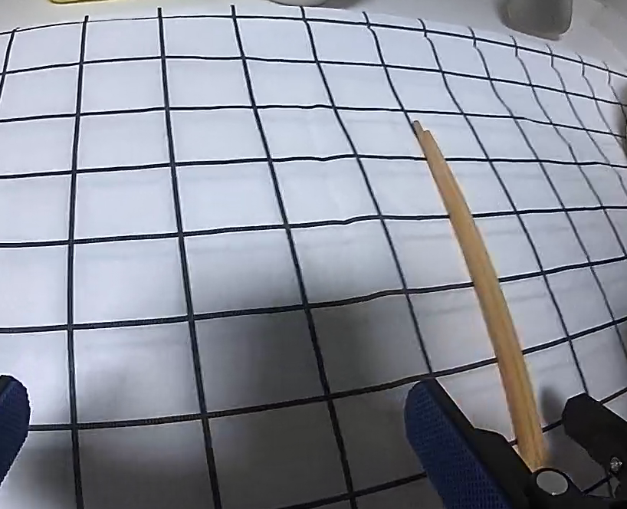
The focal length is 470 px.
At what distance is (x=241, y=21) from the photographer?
26.9 cm

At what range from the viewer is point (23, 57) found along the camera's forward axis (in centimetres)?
21.6

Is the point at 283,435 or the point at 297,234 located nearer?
the point at 283,435

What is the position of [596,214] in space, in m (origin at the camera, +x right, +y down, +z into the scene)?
(0.198, -0.026, 0.282)

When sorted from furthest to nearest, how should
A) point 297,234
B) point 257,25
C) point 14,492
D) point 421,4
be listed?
point 421,4
point 257,25
point 297,234
point 14,492

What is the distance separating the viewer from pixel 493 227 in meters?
0.24

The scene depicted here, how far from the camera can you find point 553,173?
11.33 inches

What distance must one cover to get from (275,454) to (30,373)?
9.4 cm

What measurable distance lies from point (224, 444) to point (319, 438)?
0.04m

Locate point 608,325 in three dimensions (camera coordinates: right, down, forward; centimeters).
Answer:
(17.6, 4.0, 23.4)

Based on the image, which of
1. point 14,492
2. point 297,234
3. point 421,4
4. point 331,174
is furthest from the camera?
point 421,4

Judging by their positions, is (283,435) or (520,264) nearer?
(283,435)

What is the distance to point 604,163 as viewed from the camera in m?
0.32

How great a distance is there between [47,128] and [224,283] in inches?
4.80

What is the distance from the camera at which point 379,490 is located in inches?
6.23

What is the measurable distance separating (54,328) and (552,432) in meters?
0.22

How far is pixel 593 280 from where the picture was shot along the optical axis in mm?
248

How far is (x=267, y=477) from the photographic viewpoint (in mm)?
151

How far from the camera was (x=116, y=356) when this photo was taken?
0.521ft

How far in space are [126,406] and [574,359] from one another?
0.704 ft

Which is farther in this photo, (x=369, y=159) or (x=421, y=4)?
(x=421, y=4)

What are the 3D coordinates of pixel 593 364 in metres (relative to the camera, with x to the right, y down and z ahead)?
(0.155, 0.058, 0.217)

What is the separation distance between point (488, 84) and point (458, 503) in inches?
12.16
